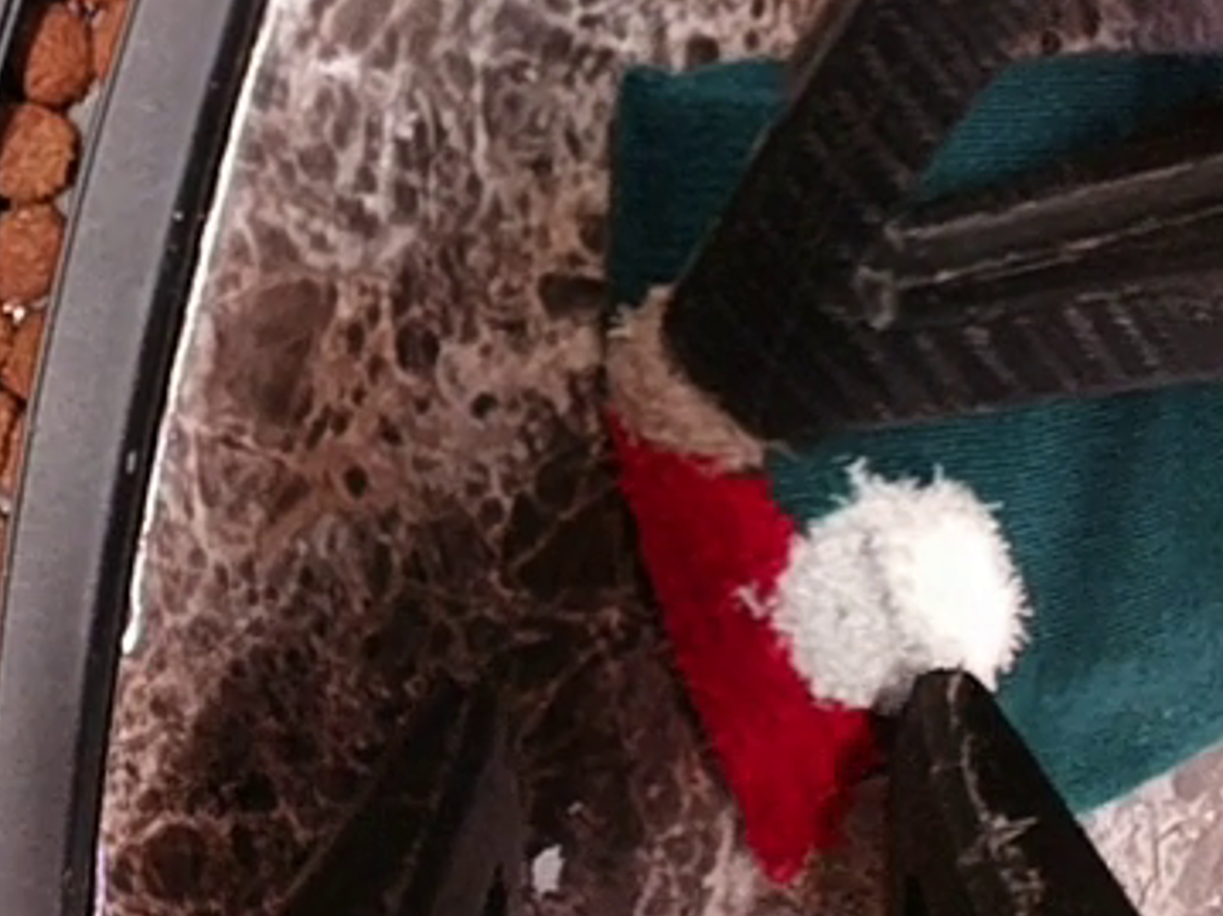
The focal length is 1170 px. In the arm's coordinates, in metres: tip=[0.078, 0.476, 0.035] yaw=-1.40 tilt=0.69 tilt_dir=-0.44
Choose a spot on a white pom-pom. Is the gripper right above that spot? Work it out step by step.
White pom-pom: pixel (904, 587)
Going straight down, the gripper lands at: (594, 639)
Error right in the picture ≈ 0.022 m
Error up in the picture ≈ 0.006 m
Picture right, in the arm's axes = (cos(yaw), sin(yaw)) = (cos(-1.40), sin(-1.40)) = (0.170, -0.985)
Picture up, in the arm's axes = (-sin(yaw), cos(yaw)) = (0.985, 0.170)
Move = error right × picture right + error up × picture up = 0.022 × (0.170, -0.985) + 0.006 × (0.985, 0.170) = (0.010, -0.021) m
Goal = tip + move = (0.078, 0.476) + (0.010, -0.021) = (0.088, 0.455) m
Length of the move = √(0.010² + (-0.021)²) = 0.023 m
Lined up (within 0.02 m)? 0.023 ≥ 0.02, so no
